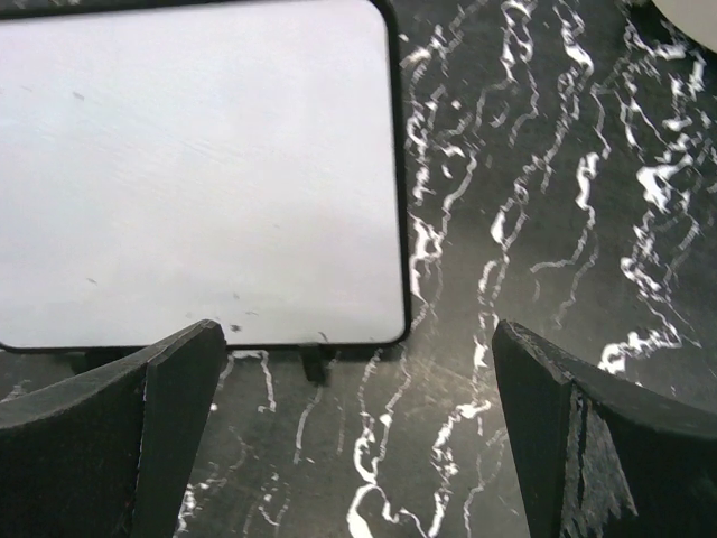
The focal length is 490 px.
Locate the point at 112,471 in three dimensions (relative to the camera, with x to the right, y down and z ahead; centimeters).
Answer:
(-4.4, 3.6, 8.8)

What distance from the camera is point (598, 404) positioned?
7.9 cm

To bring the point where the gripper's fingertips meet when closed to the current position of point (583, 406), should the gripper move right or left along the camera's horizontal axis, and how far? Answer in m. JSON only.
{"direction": "right", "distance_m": 0.041}

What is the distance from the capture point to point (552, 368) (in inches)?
3.93

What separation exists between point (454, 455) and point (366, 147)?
208 millimetres

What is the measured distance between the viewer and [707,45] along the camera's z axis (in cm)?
39.1

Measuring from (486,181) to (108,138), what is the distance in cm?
26.8

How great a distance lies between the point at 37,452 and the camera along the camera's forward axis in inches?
2.74

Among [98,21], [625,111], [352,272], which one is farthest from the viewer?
[625,111]

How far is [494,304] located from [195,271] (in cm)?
20.6

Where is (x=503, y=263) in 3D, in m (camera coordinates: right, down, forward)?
(0.110, -0.004, 0.361)

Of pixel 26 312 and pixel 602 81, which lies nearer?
pixel 26 312

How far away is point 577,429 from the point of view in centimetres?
8.6

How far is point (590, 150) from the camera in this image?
1.272ft

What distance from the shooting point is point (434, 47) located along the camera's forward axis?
0.442m

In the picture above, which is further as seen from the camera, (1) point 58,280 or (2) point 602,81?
(2) point 602,81

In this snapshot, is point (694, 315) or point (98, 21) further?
point (694, 315)

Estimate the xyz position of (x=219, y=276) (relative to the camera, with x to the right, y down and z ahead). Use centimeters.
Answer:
(-8.4, 0.5, 29.9)

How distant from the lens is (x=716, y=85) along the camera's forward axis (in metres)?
0.398

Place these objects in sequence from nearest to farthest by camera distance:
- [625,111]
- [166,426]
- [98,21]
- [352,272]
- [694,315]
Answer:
[166,426] → [98,21] → [352,272] → [694,315] → [625,111]

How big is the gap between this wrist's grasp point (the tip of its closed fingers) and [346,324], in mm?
164

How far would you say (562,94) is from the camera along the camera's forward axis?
16.15 inches

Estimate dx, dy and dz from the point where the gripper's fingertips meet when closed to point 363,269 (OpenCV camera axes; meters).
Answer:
(0.004, -0.019, 0.137)

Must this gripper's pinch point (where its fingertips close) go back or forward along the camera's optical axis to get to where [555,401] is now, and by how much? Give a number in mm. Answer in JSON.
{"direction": "back", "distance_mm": 52}

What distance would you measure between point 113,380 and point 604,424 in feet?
0.295

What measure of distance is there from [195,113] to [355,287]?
0.421ft

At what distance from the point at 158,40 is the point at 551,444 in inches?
9.02
